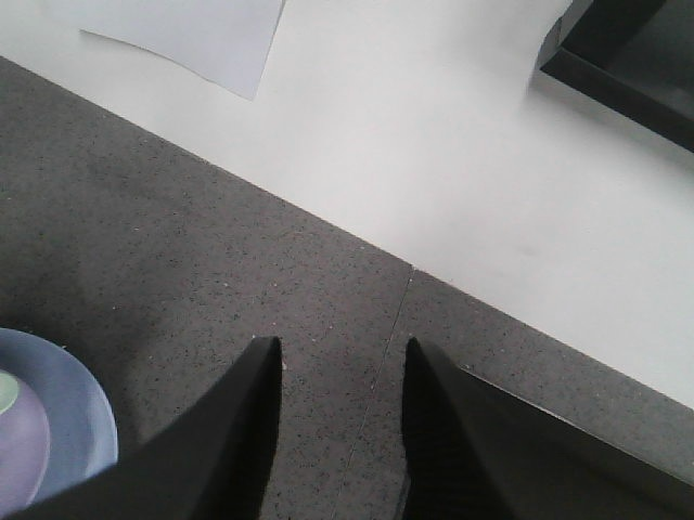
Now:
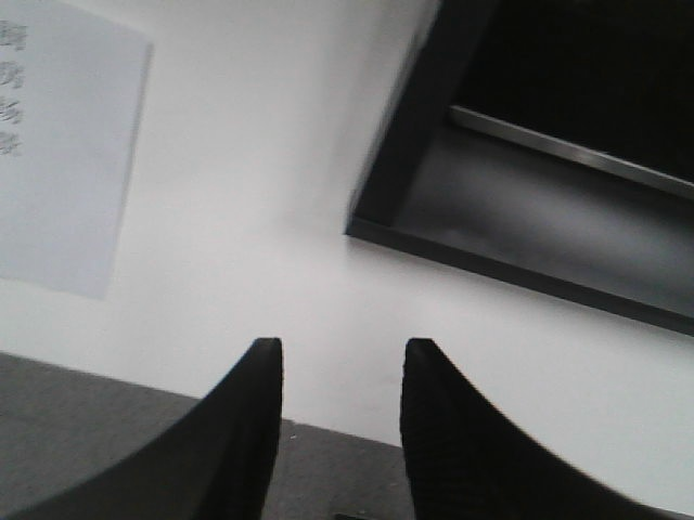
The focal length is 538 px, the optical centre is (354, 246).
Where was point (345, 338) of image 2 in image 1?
[492, 196]
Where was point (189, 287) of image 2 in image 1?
[340, 105]
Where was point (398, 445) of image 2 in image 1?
[512, 316]
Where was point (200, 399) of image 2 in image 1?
[327, 222]
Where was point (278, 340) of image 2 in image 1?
on the gripper
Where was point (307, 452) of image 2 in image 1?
[421, 298]
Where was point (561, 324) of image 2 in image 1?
out of view
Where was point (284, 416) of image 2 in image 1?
[406, 259]
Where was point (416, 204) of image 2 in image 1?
[646, 46]
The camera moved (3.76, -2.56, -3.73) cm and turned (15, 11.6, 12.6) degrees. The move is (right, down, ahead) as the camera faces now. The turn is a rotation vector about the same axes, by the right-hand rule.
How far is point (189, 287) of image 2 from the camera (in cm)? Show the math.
Same point in image 1: (340, 105)
Lens distortion: small
Corrected for the turn = (340, 105) rotated by (-15, -11.6, -12.6) degrees = (216, 265)
Shift in x = 216 - 189 = 27 px
Pixels from centre = 216 - 354 = -138 px
Depth = (focal length × move right - pixels from centre × move ahead) / shift = (538 × 3.76 - (-138) × (-3.73)) / 27 = (2022.88 - 514.74) / 27 = 1508.14 / 27 = 55.9 cm
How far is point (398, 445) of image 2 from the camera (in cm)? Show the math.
Same point in image 1: (512, 316)
Lens distortion: small
Corrected for the turn = (512, 316) rotated by (-15, -11.6, -12.6) degrees = (432, 435)
Shift in x = 432 - 398 = 34 px
Pixels from centre = 432 - 354 = 78 px
Depth = (focal length × move right - pixels from centre × move ahead) / shift = (538 × 3.76 - 78 × (-3.73)) / 34 = (2022.88 - (-290.94)) / 34 = 2313.82 / 34 = 68.1 cm
